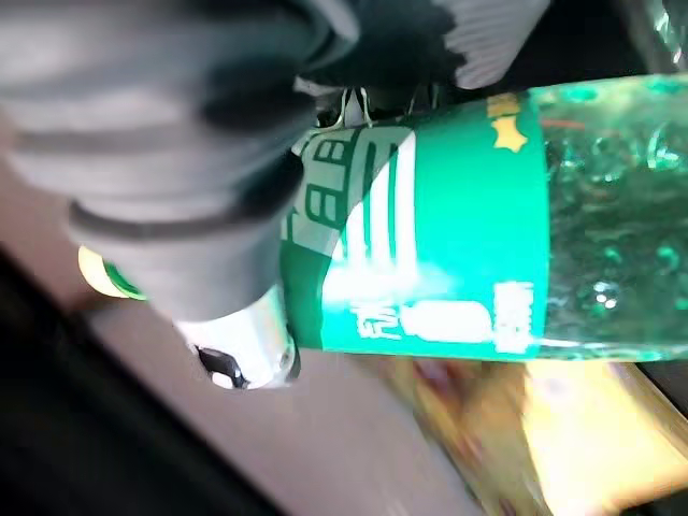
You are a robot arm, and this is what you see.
The distance from the camera to the surface at [419, 345] is 9 centimeters.
The surface at [315, 76] is at a depth of 8 centimeters.
As the crow flies, the surface at [315, 76] to the surface at [476, 40] is 4 centimeters.
Seen from the camera, the surface at [613, 294] lies at a depth of 8 centimeters.
Looking through the camera, the surface at [476, 40] is about 8 centimeters away.
